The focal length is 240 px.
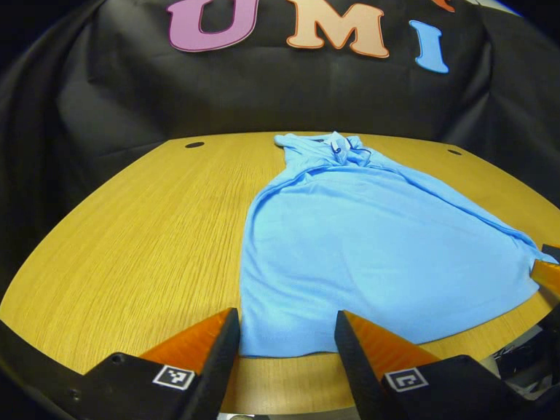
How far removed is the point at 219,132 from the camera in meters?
0.680

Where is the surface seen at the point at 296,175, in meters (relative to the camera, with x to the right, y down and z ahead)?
(0.025, -0.059, 0.346)

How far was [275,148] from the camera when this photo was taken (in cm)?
52.2

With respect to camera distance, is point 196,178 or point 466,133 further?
point 466,133

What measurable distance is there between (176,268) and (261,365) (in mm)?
121

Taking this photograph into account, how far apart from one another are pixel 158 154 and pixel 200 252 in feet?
1.512

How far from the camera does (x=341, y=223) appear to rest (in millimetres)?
252

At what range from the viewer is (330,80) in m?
0.600

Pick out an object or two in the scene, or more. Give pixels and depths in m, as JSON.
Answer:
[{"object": "light blue polo shirt", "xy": [364, 250], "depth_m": 0.211}, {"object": "wooden table", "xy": [138, 235], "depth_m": 0.232}]

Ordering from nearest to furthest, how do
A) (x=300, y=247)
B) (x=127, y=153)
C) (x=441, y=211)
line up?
(x=300, y=247) < (x=441, y=211) < (x=127, y=153)

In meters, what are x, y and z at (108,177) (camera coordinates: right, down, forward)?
(-0.608, -0.142, 0.654)

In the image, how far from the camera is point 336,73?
0.585 meters

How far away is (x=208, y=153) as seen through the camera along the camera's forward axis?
0.508 m

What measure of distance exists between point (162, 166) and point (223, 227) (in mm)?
305

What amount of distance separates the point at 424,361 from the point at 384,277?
0.368 feet

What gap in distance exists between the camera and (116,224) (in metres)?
0.251

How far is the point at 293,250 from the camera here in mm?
213

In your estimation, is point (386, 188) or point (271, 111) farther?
point (271, 111)
